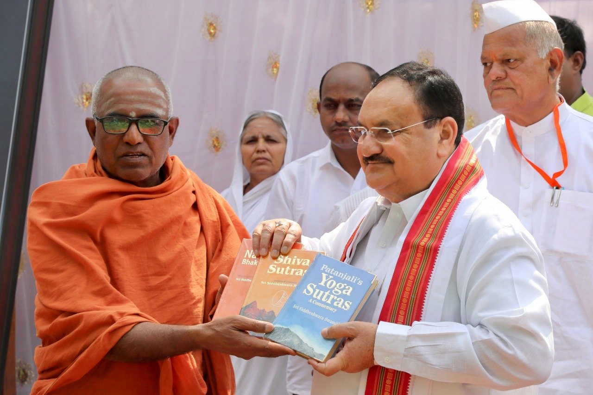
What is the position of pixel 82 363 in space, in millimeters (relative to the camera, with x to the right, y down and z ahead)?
(-774, 599, 2299)

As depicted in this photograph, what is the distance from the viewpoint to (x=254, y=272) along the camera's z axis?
2328 mm

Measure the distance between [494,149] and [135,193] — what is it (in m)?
1.90

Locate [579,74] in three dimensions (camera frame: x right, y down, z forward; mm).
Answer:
(1766, -769, 3975)

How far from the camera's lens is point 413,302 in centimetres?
201

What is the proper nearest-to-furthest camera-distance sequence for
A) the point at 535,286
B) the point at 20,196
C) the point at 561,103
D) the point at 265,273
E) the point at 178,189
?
the point at 535,286 < the point at 265,273 < the point at 178,189 < the point at 561,103 < the point at 20,196

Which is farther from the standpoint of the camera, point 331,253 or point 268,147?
point 268,147

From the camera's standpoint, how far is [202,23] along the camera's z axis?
501cm

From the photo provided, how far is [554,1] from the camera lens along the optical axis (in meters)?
4.84

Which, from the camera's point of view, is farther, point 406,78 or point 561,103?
point 561,103

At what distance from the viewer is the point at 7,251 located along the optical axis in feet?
13.3

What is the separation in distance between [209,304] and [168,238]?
33 centimetres

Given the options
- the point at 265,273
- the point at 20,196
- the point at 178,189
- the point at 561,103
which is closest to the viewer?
the point at 265,273

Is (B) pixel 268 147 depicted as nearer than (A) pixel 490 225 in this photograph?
No

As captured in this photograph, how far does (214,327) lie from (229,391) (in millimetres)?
555

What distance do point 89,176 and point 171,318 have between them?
28.4 inches

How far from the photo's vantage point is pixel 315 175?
4.21 metres

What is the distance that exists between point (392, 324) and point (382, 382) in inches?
8.0

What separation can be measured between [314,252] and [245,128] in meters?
2.55

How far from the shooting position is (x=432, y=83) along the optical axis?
6.99ft

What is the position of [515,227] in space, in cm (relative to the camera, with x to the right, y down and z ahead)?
(68, 9, 196)

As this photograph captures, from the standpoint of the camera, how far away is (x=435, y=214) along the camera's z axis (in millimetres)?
2117

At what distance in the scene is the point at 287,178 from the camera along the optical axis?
13.8 ft
